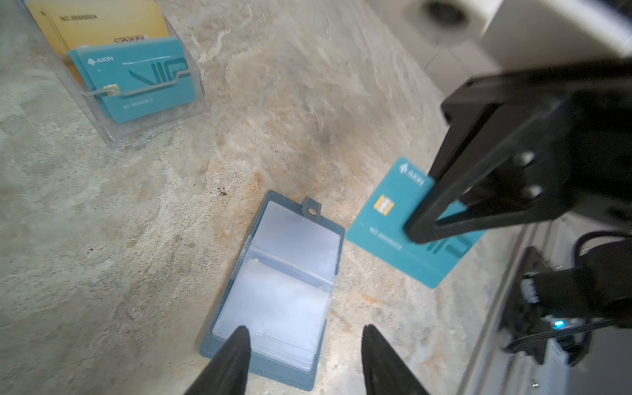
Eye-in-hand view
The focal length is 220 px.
**What's the z-distance of the card holder at 279,288 from the camera (inches)?**
8.3 in

**What's the z-distance of the gold VIP card at 75,23 from the camera (inches)?**
7.3 in

**What's the z-distance of the teal credit card at 376,232 from the camera (inches)?**
5.4 in

**How far is the teal credit card at 376,232 displaced sideways from the gripper fingers (inches)?**
1.8 in right

**Lining up with the gold VIP card at 75,23 — what's the left/right and up/down move for the gripper (inches)?**
7.4 in left, 5.4 in up

**For alignment with the teal credit card at 376,232, how much vertical motion in the tool frame does the gripper need (inches)?**
0.6 in up

